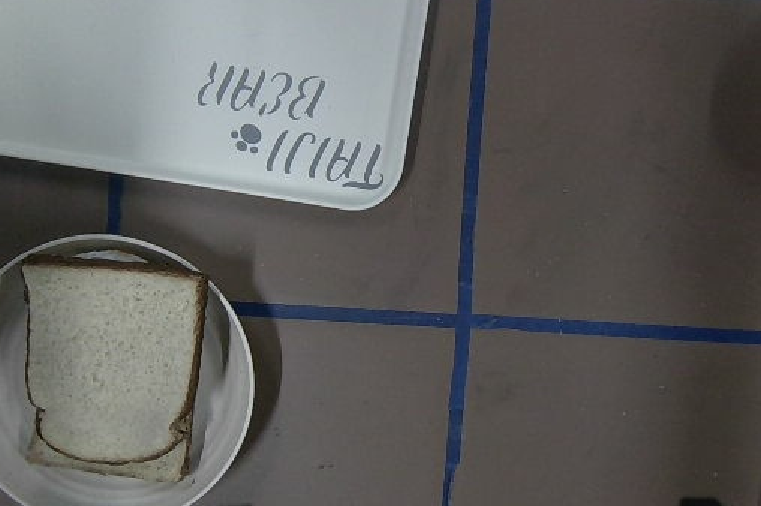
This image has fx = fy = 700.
How broad is the bread at pixel x=116, y=327?
[A] 41.9 cm
[B] 26.4 cm
[C] 10.5 cm
[D] 16.6 cm
C
What depth does the camera see the bread at pixel x=116, y=327 at?
[A] 92.2 cm
[B] 43.8 cm
[C] 20.8 cm
B
